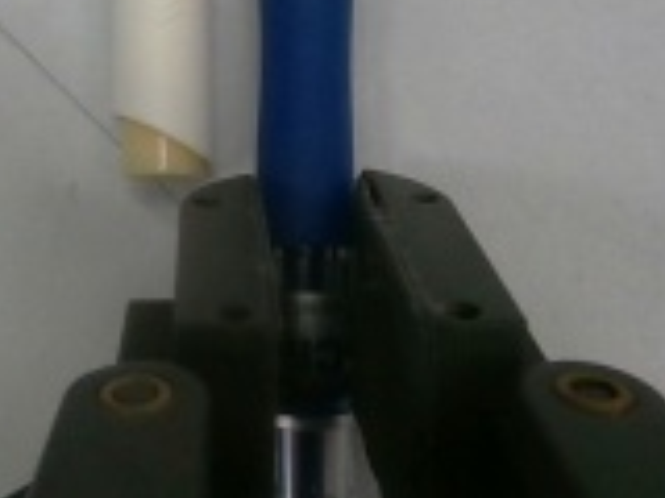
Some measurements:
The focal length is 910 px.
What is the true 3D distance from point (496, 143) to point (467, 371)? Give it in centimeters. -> 4.9 centimeters
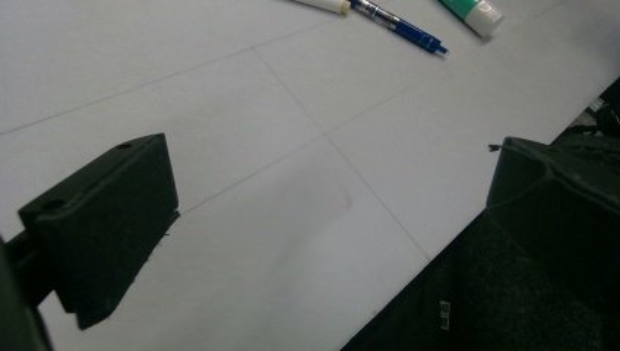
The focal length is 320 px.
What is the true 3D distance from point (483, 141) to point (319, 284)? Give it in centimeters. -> 18.1 centimeters
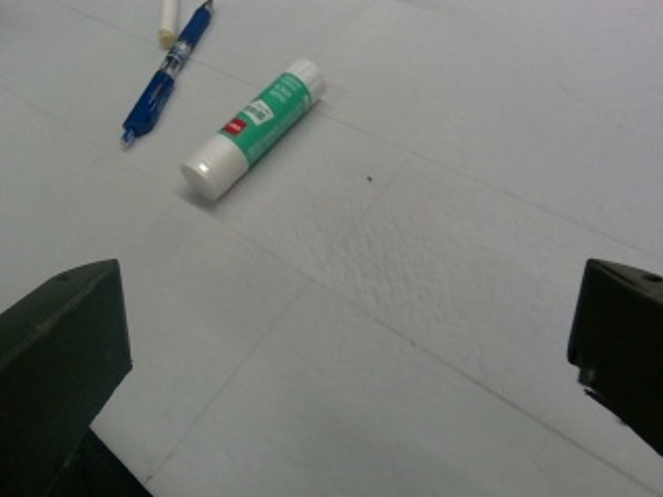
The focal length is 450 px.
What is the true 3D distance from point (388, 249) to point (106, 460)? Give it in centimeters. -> 15.1 centimeters
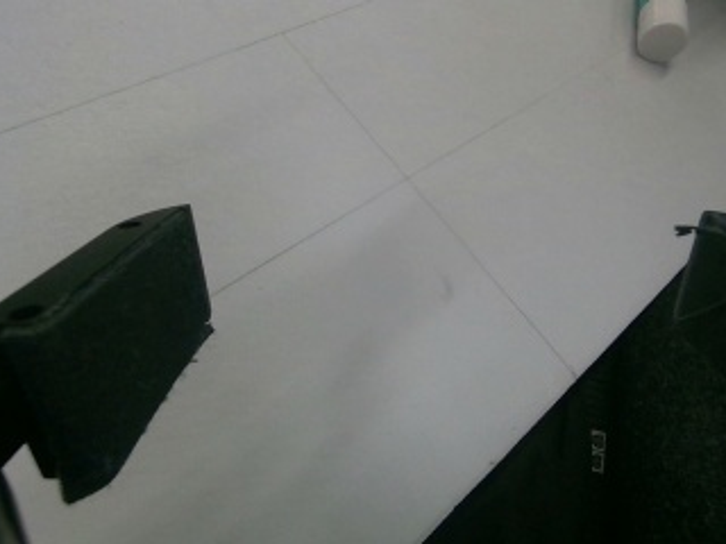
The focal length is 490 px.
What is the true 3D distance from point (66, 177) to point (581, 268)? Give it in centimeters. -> 20.5 centimeters
